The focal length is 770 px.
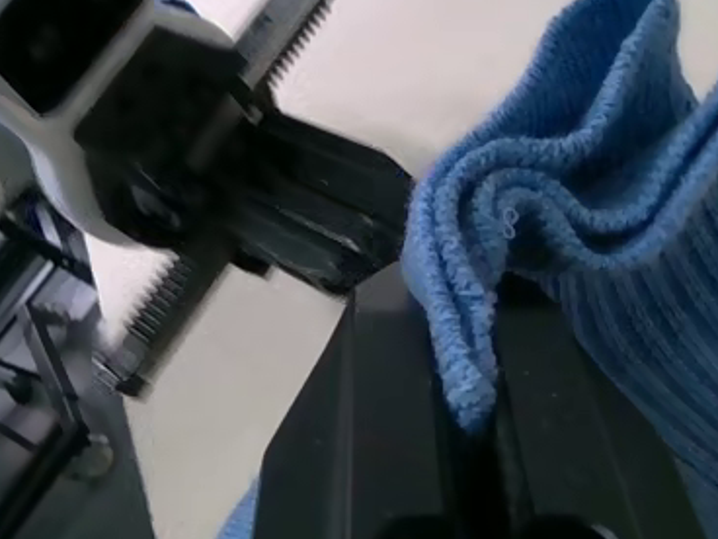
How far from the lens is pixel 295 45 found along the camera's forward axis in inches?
7.41

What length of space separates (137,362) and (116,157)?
51mm

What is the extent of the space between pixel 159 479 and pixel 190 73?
6.76 inches

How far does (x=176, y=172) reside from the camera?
0.17m

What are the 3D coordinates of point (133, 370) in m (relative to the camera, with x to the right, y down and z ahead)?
(-0.055, 0.024, 0.189)

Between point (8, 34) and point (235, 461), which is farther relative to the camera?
point (235, 461)

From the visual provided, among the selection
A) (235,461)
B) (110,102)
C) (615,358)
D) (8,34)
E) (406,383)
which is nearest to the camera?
(406,383)

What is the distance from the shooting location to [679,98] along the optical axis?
93 mm

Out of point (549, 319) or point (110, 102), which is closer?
point (549, 319)

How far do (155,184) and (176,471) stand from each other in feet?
0.47

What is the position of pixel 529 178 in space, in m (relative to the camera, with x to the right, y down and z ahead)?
(0.019, -0.010, 0.083)

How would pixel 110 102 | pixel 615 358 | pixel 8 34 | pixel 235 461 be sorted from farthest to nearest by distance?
pixel 235 461, pixel 110 102, pixel 8 34, pixel 615 358

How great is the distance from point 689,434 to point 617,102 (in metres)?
0.04

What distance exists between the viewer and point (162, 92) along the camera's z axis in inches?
6.71

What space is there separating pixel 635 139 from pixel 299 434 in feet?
0.18

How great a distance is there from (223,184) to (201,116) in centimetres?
1.6

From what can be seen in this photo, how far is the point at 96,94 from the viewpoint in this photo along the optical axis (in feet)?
0.53

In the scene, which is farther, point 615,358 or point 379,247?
point 379,247

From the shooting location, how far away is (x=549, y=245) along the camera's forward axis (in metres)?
0.08

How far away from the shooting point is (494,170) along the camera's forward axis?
0.275 ft

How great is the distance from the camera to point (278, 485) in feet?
0.21

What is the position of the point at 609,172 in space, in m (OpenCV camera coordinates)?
(0.030, -0.012, 0.090)

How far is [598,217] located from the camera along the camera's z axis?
0.08m
